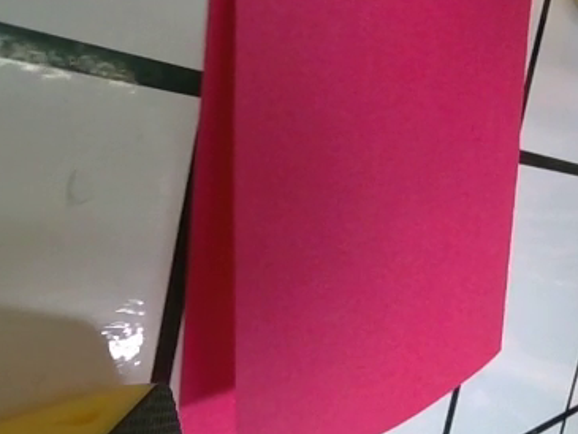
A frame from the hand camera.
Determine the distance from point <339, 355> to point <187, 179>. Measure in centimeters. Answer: approx 6 centimeters
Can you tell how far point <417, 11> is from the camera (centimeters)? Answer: 13 centimeters.
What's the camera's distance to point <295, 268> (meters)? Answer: I'd estimate 0.12 meters.
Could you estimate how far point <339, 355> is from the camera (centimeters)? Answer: Looks like 14 centimeters.
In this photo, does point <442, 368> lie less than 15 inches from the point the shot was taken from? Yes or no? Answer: Yes
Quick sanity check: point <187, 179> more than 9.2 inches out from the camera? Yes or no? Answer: No
